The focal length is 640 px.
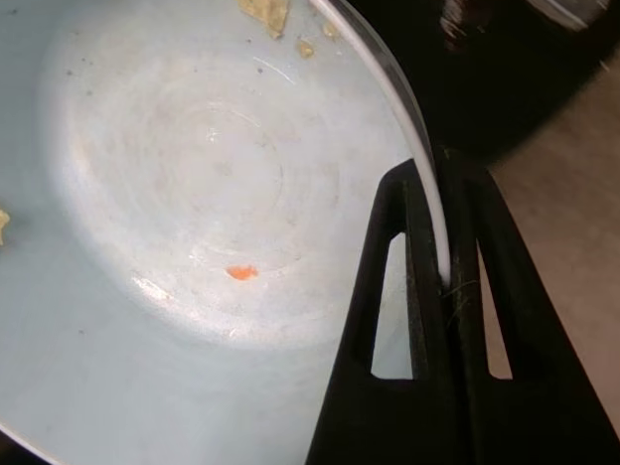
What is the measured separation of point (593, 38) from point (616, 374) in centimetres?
49.1

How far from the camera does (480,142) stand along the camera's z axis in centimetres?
39.7

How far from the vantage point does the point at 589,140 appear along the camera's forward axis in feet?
2.570

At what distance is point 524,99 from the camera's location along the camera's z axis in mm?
395

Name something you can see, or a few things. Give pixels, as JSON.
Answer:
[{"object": "pale blue dish", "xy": [142, 170]}]

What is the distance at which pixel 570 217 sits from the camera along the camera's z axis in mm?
771

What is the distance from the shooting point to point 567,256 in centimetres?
76.4

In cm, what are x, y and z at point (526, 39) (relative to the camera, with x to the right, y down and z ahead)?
(14.1, -12.6, 39.9)

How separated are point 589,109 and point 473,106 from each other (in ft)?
1.550

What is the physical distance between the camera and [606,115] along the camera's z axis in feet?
2.577

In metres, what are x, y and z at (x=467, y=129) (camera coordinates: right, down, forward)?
(0.101, -0.066, 0.399)

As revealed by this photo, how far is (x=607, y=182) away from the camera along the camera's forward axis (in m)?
0.773

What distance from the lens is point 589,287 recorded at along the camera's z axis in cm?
75.6
